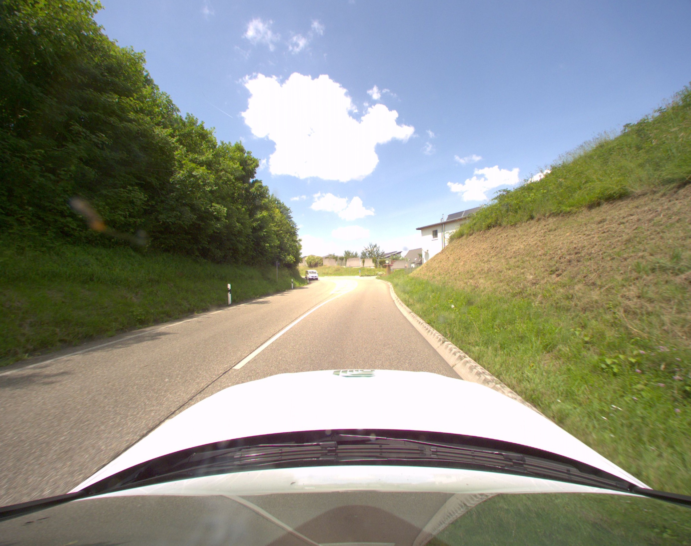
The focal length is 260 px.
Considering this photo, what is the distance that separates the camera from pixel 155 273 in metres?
10.7

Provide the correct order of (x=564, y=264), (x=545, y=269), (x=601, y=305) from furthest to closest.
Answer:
(x=545, y=269) > (x=564, y=264) > (x=601, y=305)

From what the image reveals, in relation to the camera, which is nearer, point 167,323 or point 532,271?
point 532,271

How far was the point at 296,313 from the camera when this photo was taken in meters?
9.73

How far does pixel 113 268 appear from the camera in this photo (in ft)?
30.3

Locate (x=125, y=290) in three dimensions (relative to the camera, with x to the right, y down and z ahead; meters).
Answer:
(-7.56, 0.65, 8.70)

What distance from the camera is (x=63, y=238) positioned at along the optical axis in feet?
29.9

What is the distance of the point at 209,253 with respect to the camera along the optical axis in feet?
55.0

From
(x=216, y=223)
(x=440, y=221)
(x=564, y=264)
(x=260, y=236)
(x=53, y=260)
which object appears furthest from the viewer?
(x=440, y=221)

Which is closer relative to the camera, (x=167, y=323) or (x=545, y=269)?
(x=545, y=269)

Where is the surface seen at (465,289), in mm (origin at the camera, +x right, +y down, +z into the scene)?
(3990, 602, 8971)

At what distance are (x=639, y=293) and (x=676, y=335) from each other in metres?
1.06

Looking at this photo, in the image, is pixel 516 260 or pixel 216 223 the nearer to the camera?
pixel 516 260

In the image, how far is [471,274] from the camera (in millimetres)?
10594

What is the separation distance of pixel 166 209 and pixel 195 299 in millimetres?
4714

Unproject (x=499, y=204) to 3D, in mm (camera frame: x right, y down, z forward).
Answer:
(8036, -3550, 13903)

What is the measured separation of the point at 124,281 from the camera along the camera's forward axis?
9.05 metres

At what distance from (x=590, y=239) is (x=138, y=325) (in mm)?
12828

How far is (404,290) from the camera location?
1685cm

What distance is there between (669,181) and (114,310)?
14.6m

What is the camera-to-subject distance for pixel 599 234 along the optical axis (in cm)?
624

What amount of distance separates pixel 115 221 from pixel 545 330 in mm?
15268

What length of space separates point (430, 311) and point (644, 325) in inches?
196
